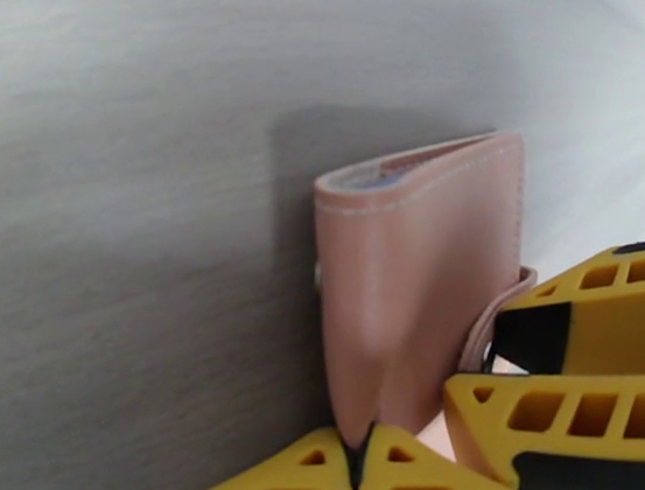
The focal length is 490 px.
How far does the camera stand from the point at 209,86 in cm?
6.9

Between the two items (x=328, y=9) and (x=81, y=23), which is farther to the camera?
(x=328, y=9)

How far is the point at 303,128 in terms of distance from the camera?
3.26 inches

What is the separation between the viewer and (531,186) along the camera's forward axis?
5.86 inches

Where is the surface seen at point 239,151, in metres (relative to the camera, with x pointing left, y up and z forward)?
(0.013, 0.015, 0.075)

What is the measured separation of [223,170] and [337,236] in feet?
0.066

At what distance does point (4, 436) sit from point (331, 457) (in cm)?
5.4

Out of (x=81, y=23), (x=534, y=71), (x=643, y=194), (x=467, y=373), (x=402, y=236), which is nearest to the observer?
(x=81, y=23)

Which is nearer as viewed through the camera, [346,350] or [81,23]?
[81,23]

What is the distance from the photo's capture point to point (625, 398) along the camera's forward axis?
0.068 m

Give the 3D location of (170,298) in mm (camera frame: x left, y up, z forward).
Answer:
(23, -8, 72)

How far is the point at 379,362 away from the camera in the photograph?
81 mm

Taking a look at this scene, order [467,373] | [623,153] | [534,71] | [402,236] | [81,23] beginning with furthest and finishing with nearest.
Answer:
[623,153]
[534,71]
[467,373]
[402,236]
[81,23]

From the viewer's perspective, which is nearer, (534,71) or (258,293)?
(258,293)

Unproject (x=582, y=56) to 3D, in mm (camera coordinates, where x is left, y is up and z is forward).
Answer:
(-108, 77, 170)

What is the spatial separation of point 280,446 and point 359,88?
0.238 ft

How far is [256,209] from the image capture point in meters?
0.079

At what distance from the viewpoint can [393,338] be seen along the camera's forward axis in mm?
82

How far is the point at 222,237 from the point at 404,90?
1.98 inches

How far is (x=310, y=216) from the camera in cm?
8.8

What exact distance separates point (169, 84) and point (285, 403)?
62mm

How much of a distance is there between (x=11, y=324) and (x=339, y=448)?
5.8 cm

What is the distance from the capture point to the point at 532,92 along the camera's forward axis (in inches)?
5.54
